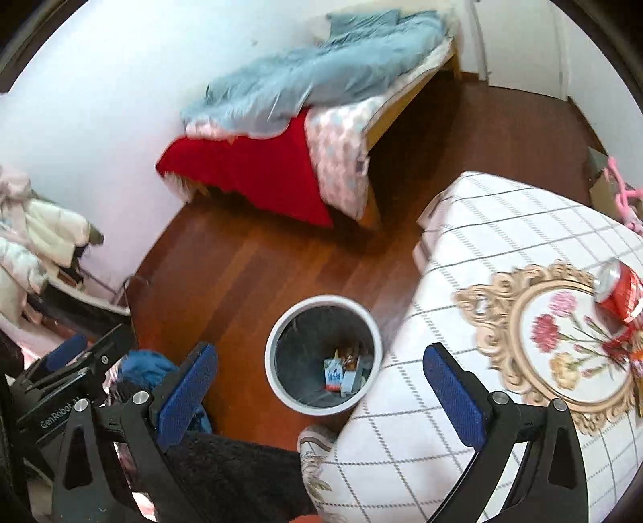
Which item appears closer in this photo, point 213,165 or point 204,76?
point 213,165

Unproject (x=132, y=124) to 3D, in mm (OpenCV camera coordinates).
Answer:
(-1270, -1004, 1075)

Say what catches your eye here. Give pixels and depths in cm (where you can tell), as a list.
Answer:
- bin (323, 354): 66.4 cm
- table (462, 241): 29.9 cm
- red can (617, 295)

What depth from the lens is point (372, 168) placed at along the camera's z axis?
1.136 m

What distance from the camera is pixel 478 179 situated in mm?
342

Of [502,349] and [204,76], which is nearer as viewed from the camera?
[502,349]

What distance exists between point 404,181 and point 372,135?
1.469ft

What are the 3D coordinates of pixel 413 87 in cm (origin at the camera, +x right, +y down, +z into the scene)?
(36.1, -71.5, 70.7)

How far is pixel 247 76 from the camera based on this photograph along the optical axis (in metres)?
1.207

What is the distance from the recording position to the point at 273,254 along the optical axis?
1.063m

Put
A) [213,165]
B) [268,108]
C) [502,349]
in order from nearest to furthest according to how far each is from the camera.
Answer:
[502,349] < [268,108] < [213,165]

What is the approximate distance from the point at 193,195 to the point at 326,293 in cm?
141.1

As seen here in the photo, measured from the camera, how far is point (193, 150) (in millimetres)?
1069

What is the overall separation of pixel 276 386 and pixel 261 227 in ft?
2.912

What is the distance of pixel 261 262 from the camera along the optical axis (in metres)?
1.068

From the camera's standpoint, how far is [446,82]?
4.954 feet

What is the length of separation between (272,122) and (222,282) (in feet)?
2.465

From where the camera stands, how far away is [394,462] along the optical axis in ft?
0.643
